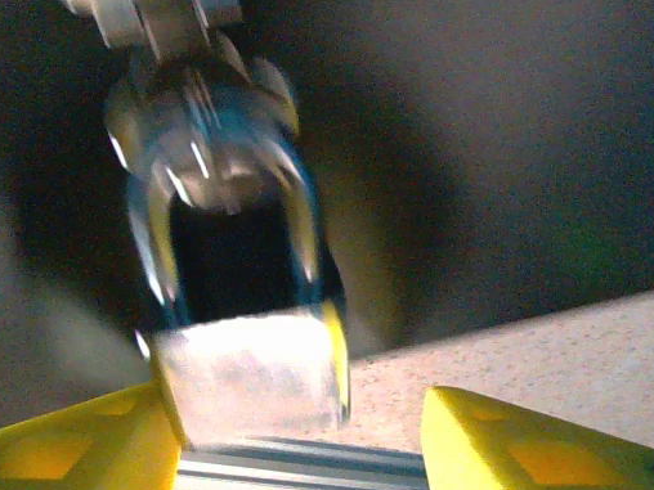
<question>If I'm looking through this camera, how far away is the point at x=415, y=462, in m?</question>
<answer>0.446</answer>
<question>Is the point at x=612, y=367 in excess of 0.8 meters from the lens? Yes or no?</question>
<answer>no</answer>
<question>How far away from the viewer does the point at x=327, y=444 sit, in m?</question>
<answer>0.406</answer>
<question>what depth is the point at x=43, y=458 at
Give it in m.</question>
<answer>0.069</answer>
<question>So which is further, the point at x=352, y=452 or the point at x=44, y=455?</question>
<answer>point at x=352, y=452</answer>
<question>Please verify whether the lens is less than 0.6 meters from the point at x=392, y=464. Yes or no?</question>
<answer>yes</answer>
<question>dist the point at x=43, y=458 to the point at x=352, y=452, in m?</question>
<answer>0.380</answer>
